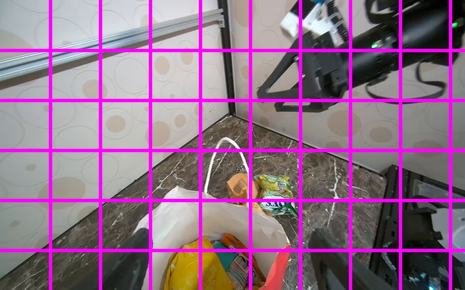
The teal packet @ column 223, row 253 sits 0.333 m from the gripper's fingertips.
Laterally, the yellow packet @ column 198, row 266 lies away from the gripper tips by 0.060 m to the left.
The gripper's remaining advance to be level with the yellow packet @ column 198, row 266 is 0.122 m.
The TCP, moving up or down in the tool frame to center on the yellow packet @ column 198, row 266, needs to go 0.251 m down.
